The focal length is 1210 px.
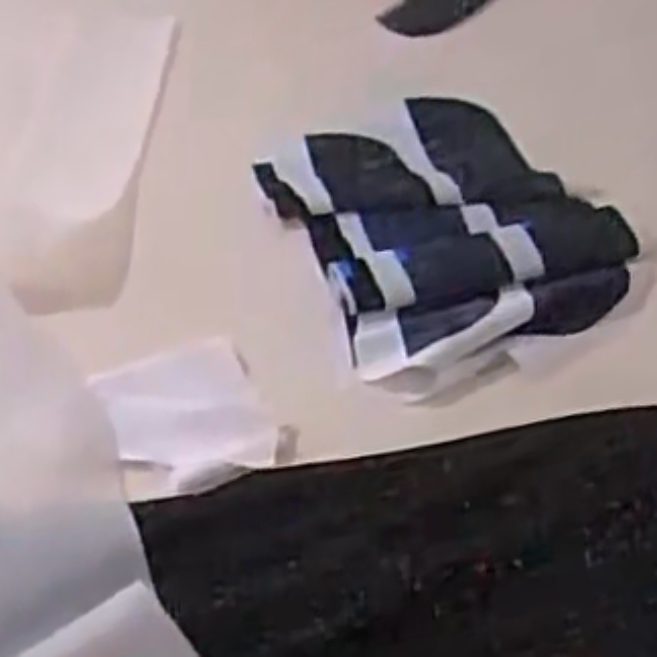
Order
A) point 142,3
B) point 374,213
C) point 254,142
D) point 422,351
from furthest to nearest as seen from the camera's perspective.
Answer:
point 142,3
point 254,142
point 374,213
point 422,351

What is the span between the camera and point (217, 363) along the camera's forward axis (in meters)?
0.535

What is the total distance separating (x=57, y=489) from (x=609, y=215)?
0.996ft

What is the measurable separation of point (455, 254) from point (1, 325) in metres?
0.216

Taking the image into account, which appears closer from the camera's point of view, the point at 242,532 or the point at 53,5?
the point at 242,532

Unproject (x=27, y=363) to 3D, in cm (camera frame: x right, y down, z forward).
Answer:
(-13.4, 1.6, 54.5)

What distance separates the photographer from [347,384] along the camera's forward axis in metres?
0.529

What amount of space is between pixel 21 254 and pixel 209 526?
20.1 centimetres

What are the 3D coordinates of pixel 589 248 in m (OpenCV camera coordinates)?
(0.129, -0.039, 0.598)

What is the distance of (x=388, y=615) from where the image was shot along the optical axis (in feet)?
1.426

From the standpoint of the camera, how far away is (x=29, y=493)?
0.487 meters

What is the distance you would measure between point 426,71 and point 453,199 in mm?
183

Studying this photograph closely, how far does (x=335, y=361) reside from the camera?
539mm

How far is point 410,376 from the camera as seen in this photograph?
0.529m

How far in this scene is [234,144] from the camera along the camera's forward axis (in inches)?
26.81

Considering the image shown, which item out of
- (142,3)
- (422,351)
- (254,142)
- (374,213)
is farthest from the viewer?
(142,3)

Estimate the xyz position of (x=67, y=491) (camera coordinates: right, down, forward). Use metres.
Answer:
(-0.105, 0.066, 0.488)

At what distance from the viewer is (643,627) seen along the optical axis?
0.425m

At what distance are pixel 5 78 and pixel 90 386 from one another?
438 mm

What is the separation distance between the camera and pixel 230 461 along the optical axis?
49.3cm

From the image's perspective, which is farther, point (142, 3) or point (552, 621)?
point (142, 3)

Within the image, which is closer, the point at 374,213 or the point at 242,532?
the point at 242,532

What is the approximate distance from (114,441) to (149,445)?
0.048 ft
